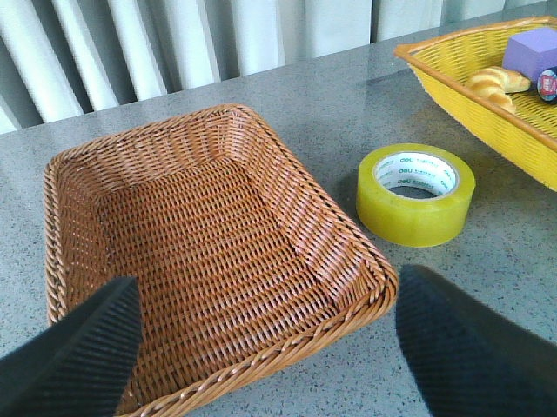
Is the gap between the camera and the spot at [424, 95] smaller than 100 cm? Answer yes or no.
Yes.
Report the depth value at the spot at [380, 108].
~62.8 cm.
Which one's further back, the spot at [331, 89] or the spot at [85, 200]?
The spot at [331, 89].
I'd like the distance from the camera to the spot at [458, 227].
~41.8 cm.
